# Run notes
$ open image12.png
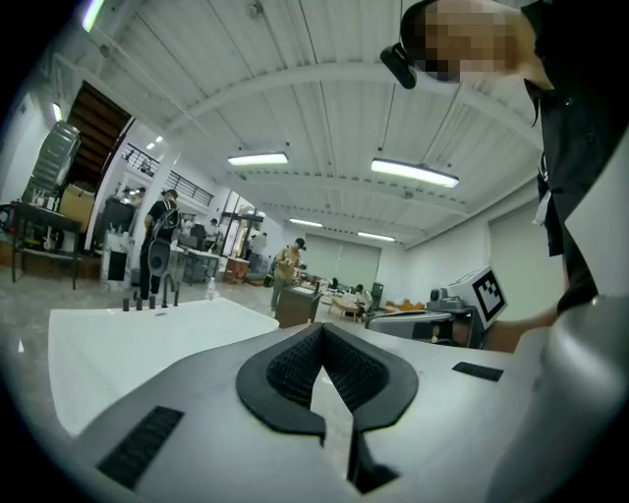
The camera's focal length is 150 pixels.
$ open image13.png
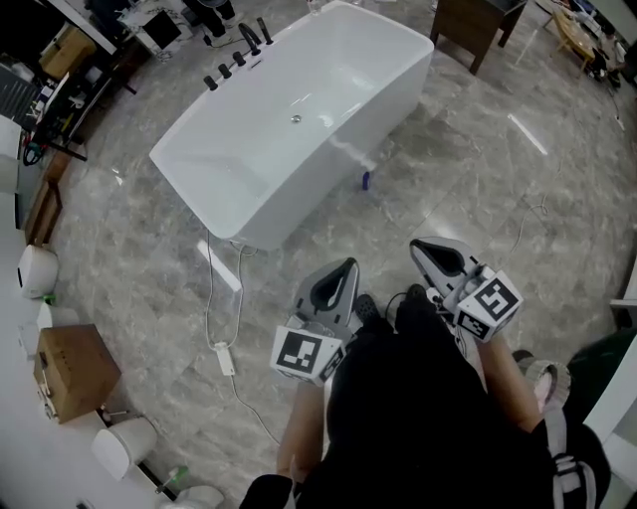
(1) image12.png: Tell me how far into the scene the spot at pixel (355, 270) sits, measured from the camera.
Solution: The spot at pixel (355, 270) sits about 4.99 m away.
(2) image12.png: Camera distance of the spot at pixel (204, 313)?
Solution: The depth is 0.96 m.
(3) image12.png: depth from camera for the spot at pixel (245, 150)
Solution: Somewhere near 2.33 m.
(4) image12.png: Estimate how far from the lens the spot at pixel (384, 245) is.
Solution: 4.99 m or so.
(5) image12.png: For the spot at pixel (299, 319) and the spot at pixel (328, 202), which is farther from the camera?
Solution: The spot at pixel (328, 202) lies farther out.
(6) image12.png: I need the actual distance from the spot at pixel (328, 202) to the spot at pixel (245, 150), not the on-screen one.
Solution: My estimate is 2.36 m.
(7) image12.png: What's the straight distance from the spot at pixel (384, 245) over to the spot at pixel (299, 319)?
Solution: Approximately 4.19 m.
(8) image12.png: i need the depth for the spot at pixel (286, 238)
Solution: It's roughly 5.16 m from the lens.
